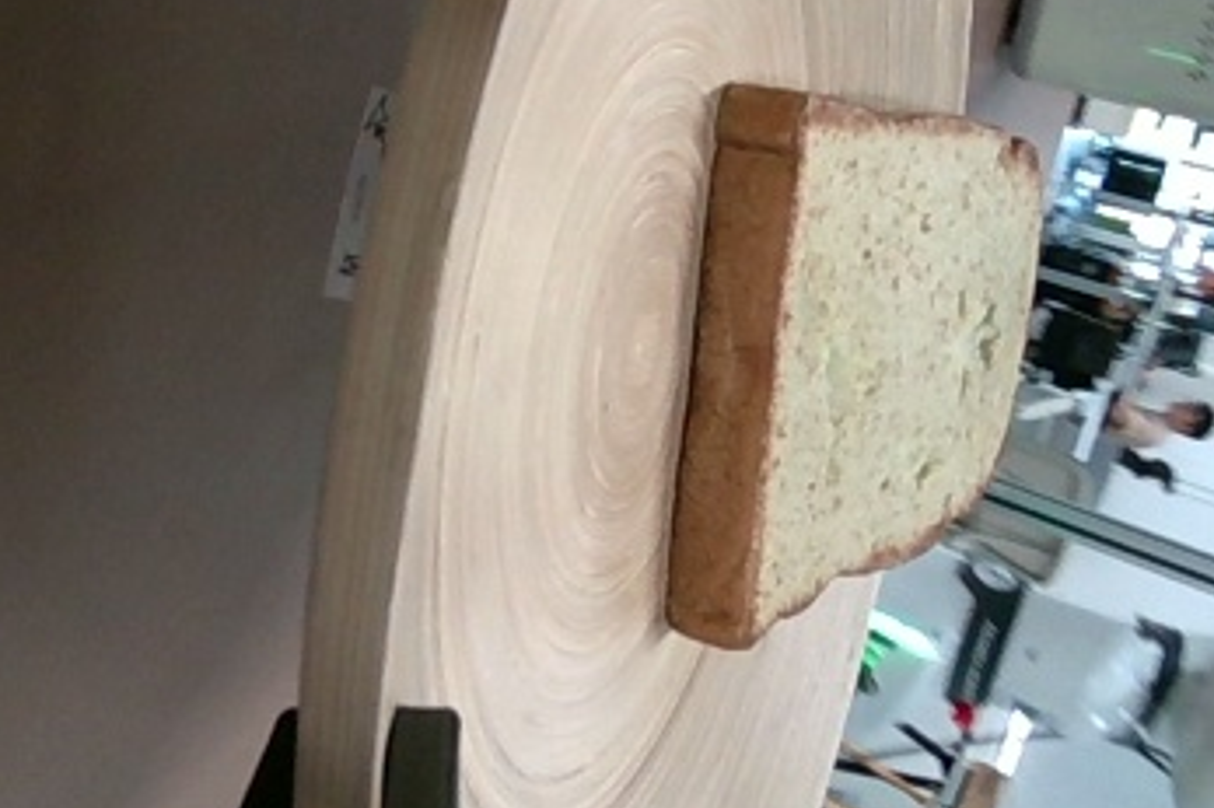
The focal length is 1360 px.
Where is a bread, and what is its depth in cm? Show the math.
Position in the image: (876, 344)
Edges: (834, 580), (884, 110)
Size in the image = √((884 − 834)² + (580 − 110)²) = 473 px
Physical size ≈ 9.8 cm
Distance = focal length × physical size / size in the image = 1360 × 9.8 / 473 = 28.2 cm
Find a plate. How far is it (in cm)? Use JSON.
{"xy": [613, 330], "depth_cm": 22.9}
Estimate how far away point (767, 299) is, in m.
0.25
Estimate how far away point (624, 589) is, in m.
0.25
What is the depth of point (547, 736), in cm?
22.3
